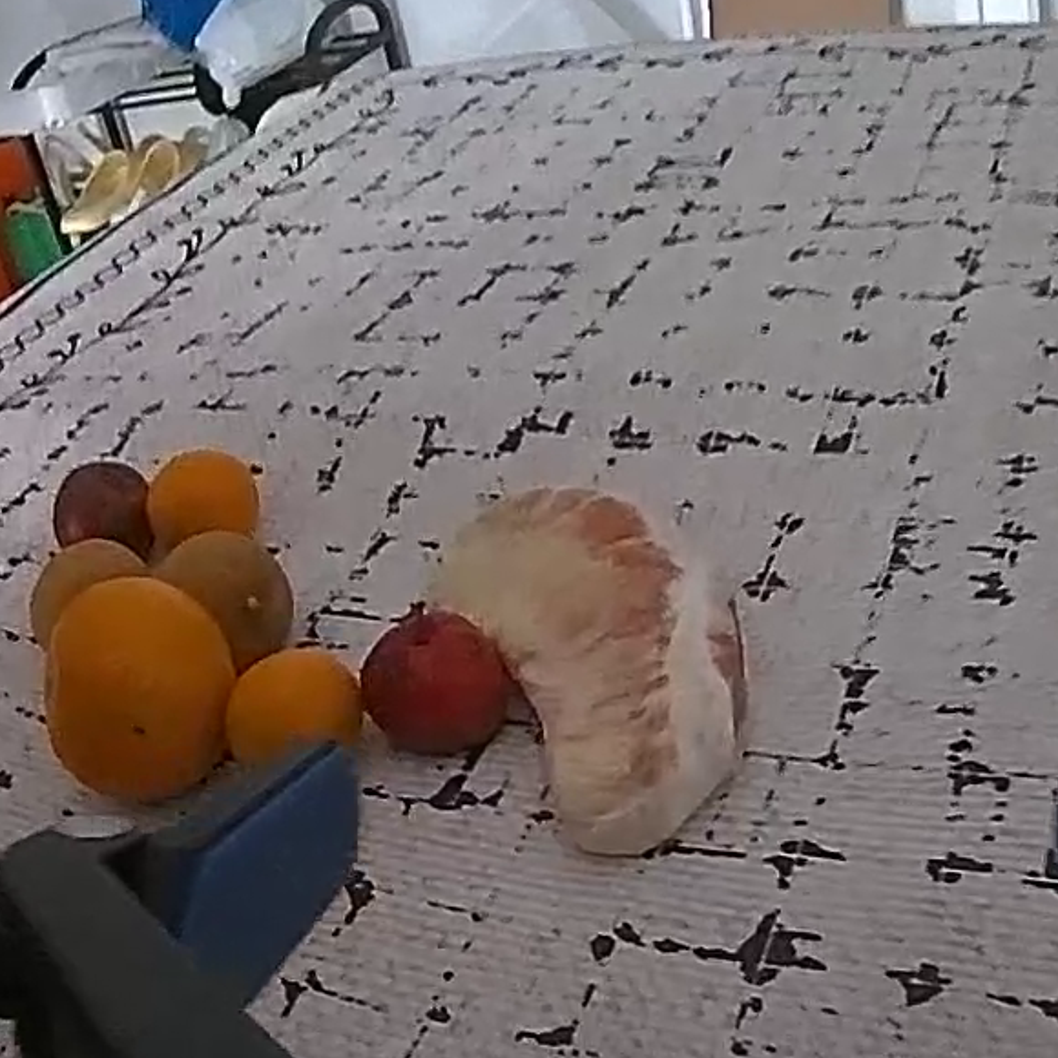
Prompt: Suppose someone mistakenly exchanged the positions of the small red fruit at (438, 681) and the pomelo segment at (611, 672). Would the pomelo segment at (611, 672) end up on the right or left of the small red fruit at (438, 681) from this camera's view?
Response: Left.

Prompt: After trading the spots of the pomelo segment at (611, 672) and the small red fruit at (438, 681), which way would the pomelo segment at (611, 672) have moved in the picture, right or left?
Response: Left.

